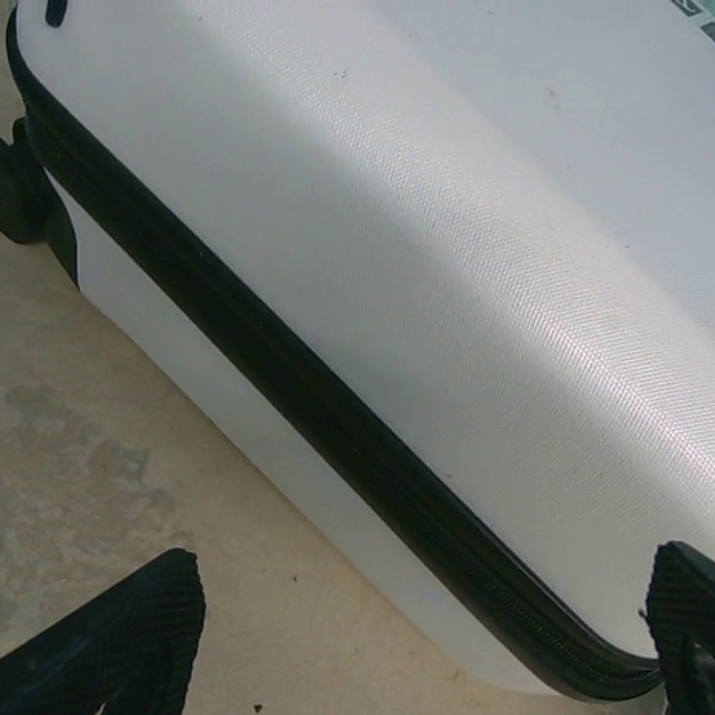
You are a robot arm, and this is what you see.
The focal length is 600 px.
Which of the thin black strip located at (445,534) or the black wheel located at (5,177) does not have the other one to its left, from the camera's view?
the black wheel

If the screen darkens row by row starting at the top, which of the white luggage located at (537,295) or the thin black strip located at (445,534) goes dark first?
the white luggage

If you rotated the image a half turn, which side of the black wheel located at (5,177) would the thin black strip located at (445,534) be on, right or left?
left

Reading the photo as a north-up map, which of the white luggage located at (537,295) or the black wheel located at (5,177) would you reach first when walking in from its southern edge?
the white luggage

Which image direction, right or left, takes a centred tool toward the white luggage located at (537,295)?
right

